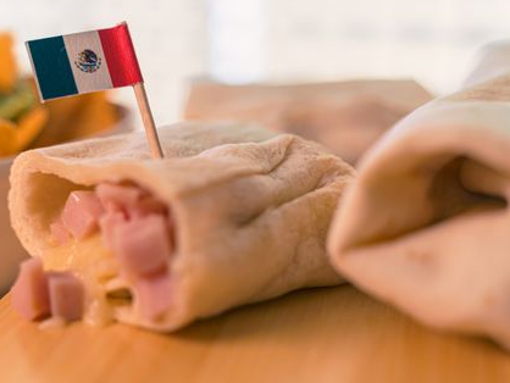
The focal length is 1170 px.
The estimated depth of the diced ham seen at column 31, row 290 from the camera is 0.361 metres.
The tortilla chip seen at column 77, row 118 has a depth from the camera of 0.558 metres.
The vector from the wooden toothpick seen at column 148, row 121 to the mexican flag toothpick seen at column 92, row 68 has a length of 0.028 metres.
